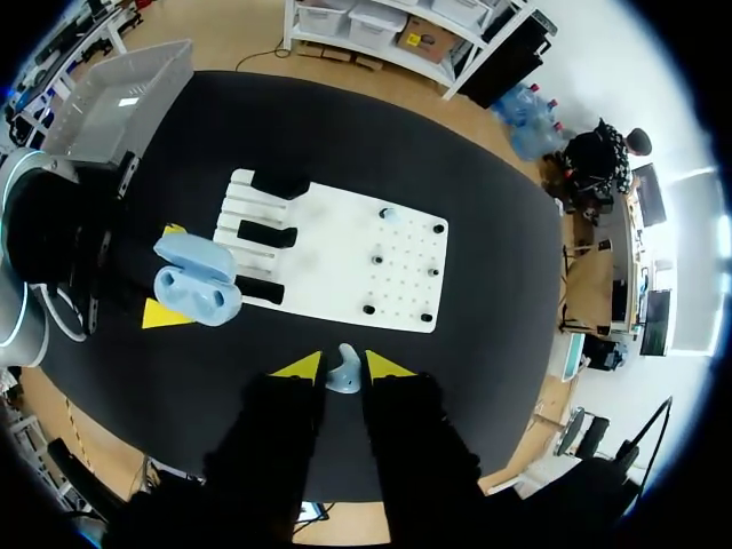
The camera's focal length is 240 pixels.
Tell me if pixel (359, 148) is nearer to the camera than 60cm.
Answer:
Yes.
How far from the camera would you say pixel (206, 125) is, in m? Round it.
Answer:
Approx. 0.26m.
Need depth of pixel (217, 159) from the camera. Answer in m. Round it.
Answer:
Approx. 0.26m.
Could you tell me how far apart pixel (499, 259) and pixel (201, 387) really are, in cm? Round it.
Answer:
Approx. 48cm.
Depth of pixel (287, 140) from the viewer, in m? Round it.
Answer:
Approx. 0.29m.
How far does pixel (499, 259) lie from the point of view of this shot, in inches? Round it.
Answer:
Approx. 14in.
